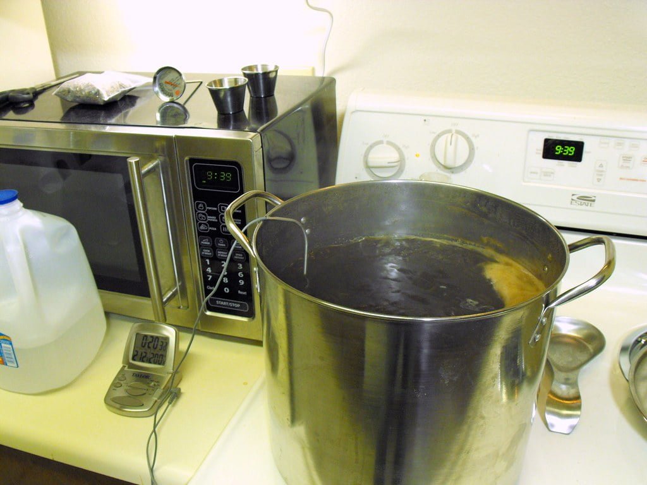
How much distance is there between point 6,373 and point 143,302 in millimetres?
213

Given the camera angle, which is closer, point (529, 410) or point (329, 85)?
point (529, 410)

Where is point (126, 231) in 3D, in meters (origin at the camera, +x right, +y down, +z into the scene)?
(-0.30, -0.02, 0.83)

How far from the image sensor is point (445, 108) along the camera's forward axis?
872 mm

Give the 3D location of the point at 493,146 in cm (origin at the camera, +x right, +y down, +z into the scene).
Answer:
(27, -15, 87)

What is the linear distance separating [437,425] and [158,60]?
3.31 ft

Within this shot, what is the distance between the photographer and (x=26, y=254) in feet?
2.43

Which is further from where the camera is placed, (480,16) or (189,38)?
(189,38)

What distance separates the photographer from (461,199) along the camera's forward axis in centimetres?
66

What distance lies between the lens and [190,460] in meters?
0.65

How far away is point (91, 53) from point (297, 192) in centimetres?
69

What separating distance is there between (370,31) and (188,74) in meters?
0.37

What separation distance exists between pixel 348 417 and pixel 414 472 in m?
0.08

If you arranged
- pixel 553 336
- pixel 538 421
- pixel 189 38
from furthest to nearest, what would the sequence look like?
pixel 189 38
pixel 553 336
pixel 538 421

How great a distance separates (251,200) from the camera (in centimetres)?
73

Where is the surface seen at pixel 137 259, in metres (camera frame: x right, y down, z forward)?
(-0.29, 0.03, 0.85)

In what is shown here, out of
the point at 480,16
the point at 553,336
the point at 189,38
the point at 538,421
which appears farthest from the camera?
the point at 189,38

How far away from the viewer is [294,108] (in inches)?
33.0

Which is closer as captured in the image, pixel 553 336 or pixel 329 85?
pixel 553 336

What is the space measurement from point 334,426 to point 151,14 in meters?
0.98

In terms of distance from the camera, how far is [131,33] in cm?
117

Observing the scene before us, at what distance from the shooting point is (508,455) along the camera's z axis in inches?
20.6

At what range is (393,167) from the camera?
912 millimetres
